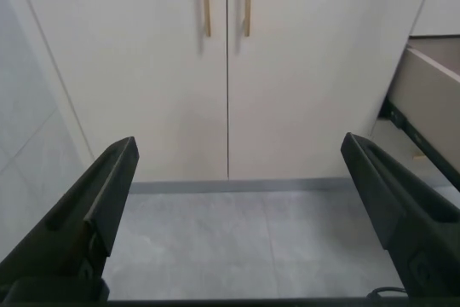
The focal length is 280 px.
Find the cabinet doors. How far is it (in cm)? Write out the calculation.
Position in the image: (290, 77)
Opposite edges: (227, 89), (387, 89)
Size in pixels = 387 - 227 = 160 px
True size ~ 40.2 cm
Depth = focal length * true size / size in pixels = 280 * 40.2 / 160 = 70.3 cm
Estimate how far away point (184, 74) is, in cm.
66.8
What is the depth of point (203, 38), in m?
0.611
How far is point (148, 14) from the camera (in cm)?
57.7
